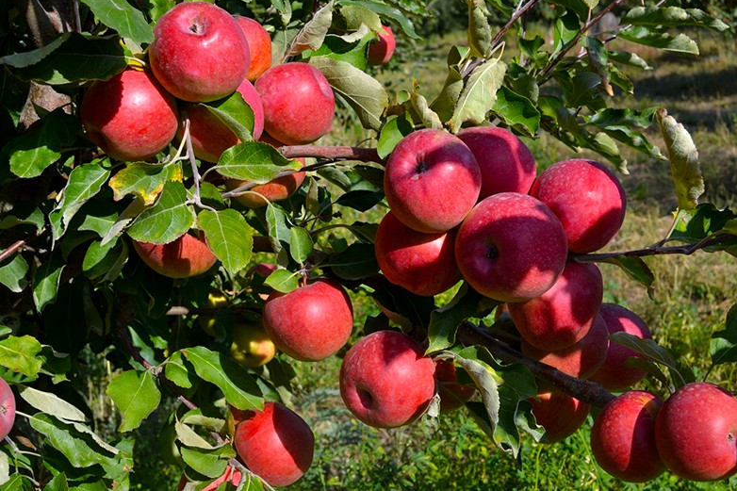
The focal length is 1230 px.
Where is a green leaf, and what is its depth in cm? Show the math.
Location: (682, 161)
Edges: (663, 108), (695, 206)
Size in the image = √((695 − 663)² + (206 − 108)²) = 103 px
True size ≈ 7.6 cm
Depth = focal length × true size / size in the image = 1230 × 7.6 / 103 = 90.8 cm
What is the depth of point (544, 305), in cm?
94.1
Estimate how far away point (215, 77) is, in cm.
90.6
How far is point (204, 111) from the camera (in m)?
0.95
